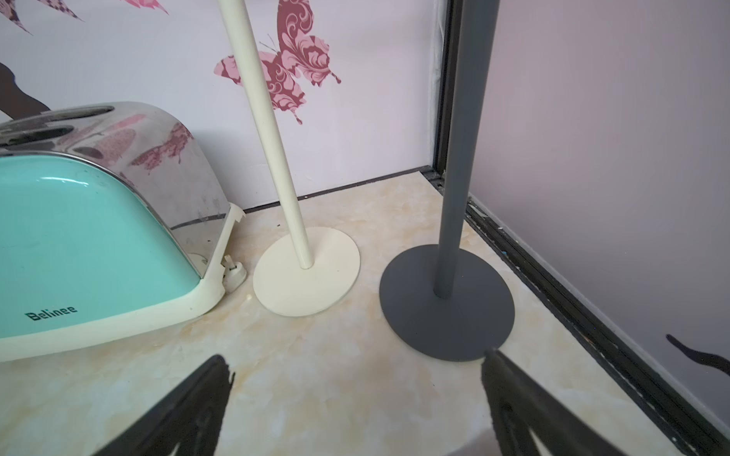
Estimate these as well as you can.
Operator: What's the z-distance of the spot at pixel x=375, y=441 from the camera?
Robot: 0.207 m
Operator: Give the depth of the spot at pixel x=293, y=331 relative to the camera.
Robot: 0.279 m
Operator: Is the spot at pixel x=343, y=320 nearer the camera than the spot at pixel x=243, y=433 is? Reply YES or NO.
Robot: NO
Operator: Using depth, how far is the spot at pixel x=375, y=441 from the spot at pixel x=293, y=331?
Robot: 0.122 m
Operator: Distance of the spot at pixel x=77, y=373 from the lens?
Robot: 0.261 m
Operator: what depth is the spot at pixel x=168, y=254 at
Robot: 0.242 m
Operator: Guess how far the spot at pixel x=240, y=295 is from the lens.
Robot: 0.319 m
